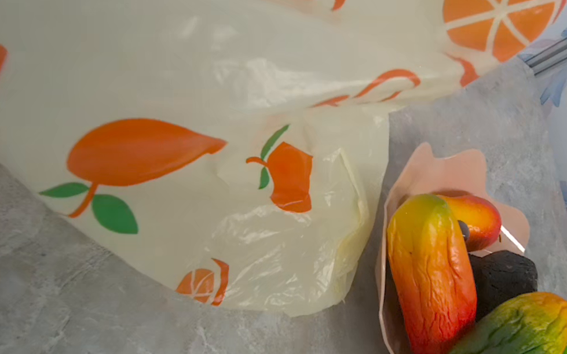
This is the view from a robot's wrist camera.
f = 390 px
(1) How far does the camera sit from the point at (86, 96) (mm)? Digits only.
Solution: 117
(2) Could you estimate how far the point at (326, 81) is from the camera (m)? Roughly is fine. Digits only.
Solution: 0.13
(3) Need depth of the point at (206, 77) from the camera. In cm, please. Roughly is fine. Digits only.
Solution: 12
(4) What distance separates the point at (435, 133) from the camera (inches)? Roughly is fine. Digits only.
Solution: 18
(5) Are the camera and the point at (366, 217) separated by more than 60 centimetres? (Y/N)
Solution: N
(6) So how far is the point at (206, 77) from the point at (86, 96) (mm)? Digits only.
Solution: 31
